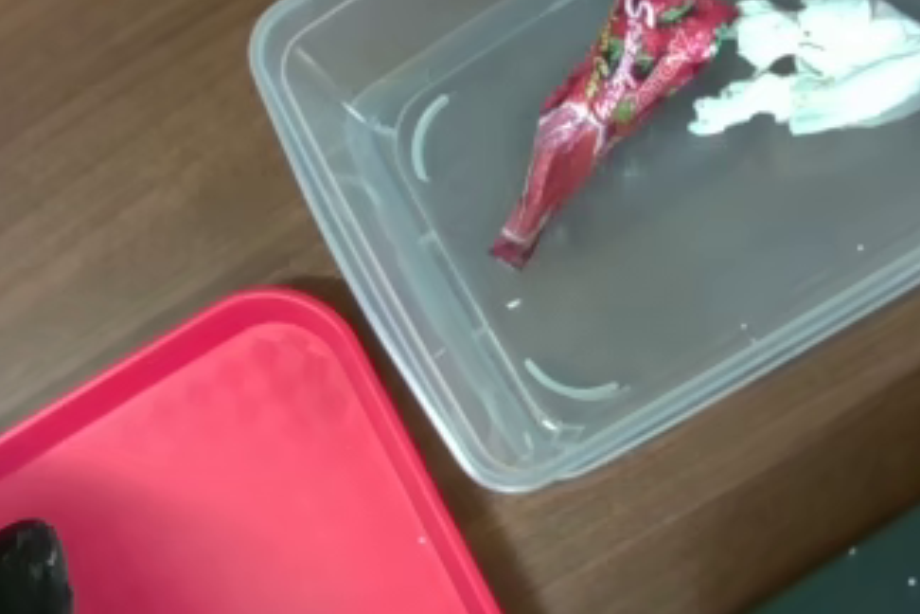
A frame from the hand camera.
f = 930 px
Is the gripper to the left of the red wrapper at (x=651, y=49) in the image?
yes
